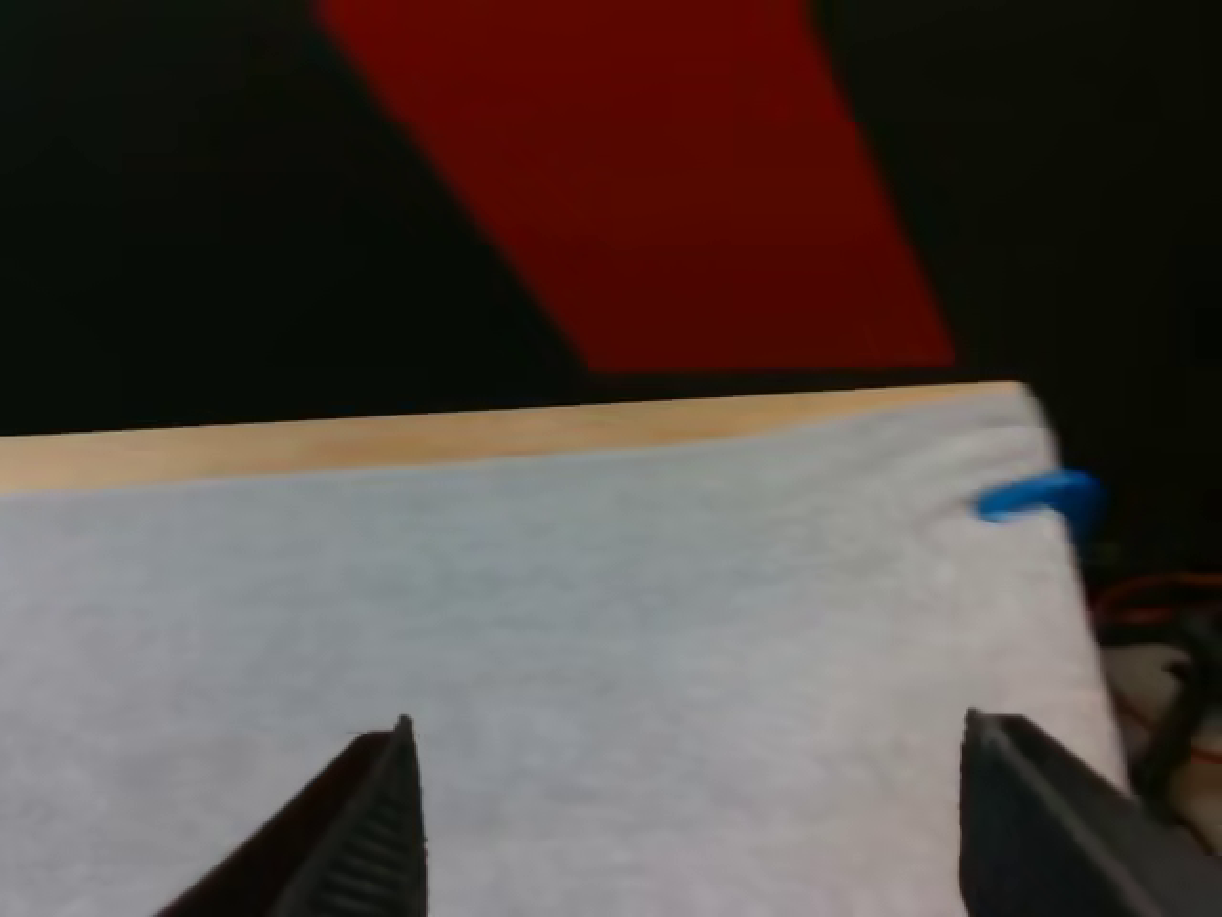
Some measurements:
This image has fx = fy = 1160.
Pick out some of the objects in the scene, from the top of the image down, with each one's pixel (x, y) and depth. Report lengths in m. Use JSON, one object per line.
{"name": "blue plastic clip", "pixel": [1077, 497], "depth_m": 0.545}
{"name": "white cloth", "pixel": [741, 677], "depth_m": 0.509}

